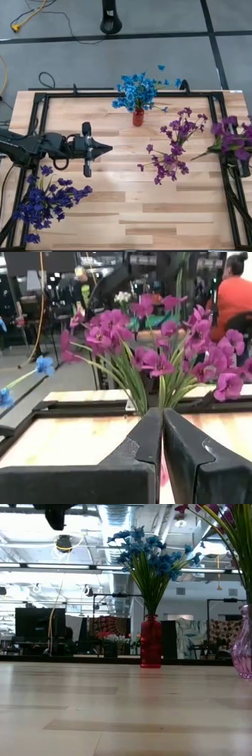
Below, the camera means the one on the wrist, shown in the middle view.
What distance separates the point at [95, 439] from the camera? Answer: approximately 58.1 centimetres
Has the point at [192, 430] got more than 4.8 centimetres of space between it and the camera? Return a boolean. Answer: true
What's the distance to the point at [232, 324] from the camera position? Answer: approximately 202.0 centimetres
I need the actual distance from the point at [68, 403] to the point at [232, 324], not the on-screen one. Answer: approximately 181.3 centimetres
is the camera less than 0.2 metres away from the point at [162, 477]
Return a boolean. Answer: false
